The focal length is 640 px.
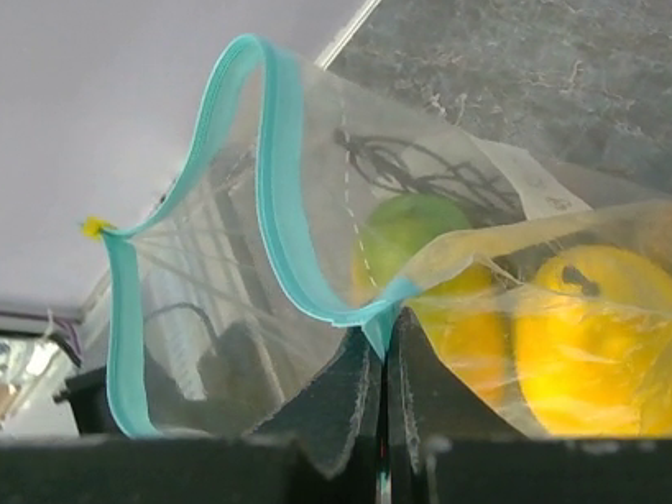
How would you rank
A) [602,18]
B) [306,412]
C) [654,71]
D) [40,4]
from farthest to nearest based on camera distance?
[40,4] → [602,18] → [654,71] → [306,412]

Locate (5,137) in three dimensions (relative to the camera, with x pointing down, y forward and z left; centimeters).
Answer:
(-10.7, 61.6, 30.3)

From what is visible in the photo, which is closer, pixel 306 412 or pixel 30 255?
pixel 306 412

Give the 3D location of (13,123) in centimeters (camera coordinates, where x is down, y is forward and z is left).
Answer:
(-11.7, 60.8, 29.2)

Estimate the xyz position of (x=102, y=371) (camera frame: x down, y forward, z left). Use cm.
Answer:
(8.0, 44.7, 15.5)

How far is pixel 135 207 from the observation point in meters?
0.74

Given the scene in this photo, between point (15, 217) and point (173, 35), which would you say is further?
point (15, 217)

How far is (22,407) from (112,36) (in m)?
0.55

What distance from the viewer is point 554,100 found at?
39.5cm

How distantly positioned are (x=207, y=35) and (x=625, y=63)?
0.38 meters

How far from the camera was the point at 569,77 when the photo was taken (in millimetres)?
390

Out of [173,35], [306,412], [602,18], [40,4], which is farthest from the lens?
[173,35]

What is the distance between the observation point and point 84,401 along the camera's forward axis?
17.19 inches

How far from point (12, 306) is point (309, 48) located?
46.6cm

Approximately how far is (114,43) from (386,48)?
24.5cm

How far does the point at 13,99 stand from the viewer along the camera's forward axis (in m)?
0.59

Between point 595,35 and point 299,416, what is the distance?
1.230 ft

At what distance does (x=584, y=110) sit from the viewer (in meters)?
0.38

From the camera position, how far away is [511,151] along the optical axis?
0.41 meters

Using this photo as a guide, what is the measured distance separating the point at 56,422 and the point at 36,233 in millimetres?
343

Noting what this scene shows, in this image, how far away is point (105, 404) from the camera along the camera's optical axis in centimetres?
43.6

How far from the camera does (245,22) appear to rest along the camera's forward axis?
601 mm

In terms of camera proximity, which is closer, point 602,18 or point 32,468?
point 32,468
